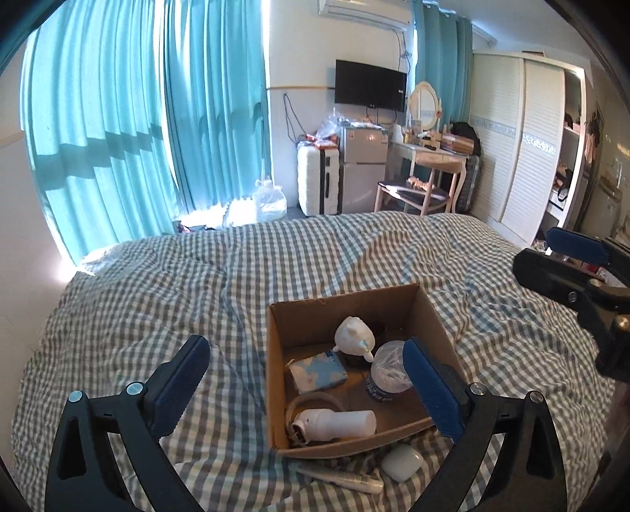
the surface at (283,128) vs the bottle at (335,424) nearer - the bottle at (335,424)
the surface at (336,96)-the tissue pack closer to camera - the tissue pack
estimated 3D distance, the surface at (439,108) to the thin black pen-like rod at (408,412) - thin black pen-like rod not visible
the surface at (373,150)/the bed at (158,299) farther from lens - the surface at (373,150)
the surface at (332,240) range from camera - 58.1cm
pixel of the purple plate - purple plate not found
further back: the surface at (162,108) or the surface at (351,374) - the surface at (162,108)
